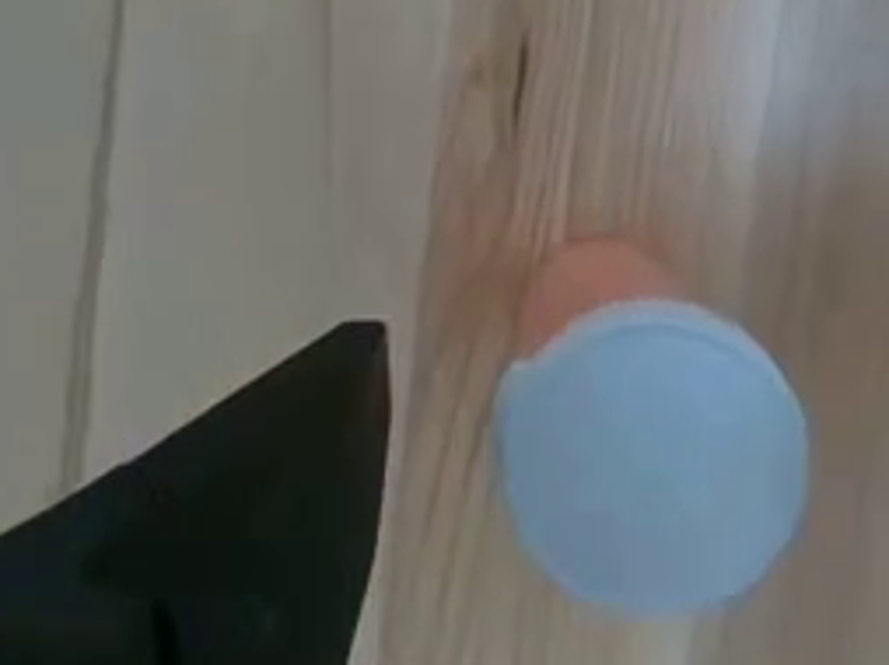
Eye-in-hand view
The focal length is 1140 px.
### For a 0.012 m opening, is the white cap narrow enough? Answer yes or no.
no

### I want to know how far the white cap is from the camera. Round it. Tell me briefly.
Roughly 0.10 m from the viewpoint.

